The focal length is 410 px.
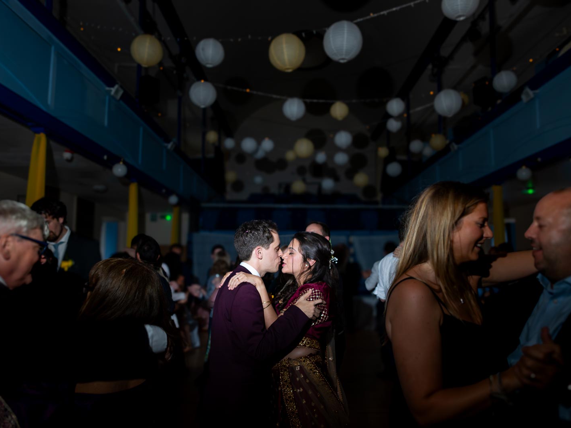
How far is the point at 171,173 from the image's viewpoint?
8.31 m

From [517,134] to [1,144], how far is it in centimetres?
675

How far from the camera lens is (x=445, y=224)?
1.21 m

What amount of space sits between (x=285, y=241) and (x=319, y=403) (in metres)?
5.47

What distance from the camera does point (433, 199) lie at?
1240 mm

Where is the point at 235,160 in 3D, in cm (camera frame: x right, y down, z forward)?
(-182, -196, 1475)

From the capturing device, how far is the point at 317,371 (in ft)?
7.16

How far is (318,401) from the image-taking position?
2132 mm

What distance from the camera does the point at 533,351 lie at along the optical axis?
0.89m

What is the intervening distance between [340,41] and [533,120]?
2.75 meters

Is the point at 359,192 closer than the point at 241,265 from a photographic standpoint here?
No

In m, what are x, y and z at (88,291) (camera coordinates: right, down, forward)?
(-0.91, 0.36, 1.89)

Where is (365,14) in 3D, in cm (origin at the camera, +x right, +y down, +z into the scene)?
(172, -427, 865)

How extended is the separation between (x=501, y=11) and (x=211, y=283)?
6494 mm

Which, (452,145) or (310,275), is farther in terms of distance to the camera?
(452,145)

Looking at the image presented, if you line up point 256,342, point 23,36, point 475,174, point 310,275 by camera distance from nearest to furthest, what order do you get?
point 256,342 < point 310,275 < point 23,36 < point 475,174

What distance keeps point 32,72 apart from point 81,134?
0.96 meters

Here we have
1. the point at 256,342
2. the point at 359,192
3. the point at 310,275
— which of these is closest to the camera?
the point at 256,342

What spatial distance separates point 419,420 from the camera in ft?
3.53

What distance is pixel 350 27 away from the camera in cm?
489

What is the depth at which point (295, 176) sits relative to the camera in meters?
14.6

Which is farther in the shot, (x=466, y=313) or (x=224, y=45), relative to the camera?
(x=224, y=45)

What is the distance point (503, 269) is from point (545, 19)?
7150 millimetres
